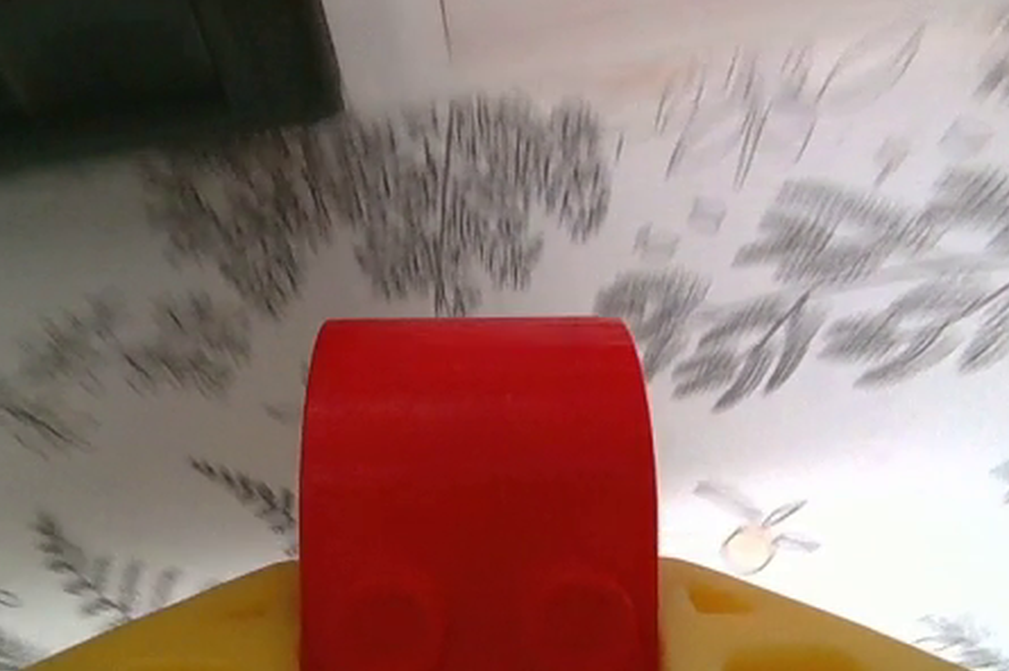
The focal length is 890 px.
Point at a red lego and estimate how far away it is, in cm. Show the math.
Position in the image: (481, 633)
Endpoints: (302, 572), (656, 572)
Size in pixels = 656 − 302 = 354 px
True size ≈ 3.1 cm
Depth = focal length × true size / size in pixels = 890 × 3.1 / 354 = 7.8 cm
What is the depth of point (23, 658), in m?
0.15
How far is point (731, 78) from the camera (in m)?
0.16
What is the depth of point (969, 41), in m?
0.16
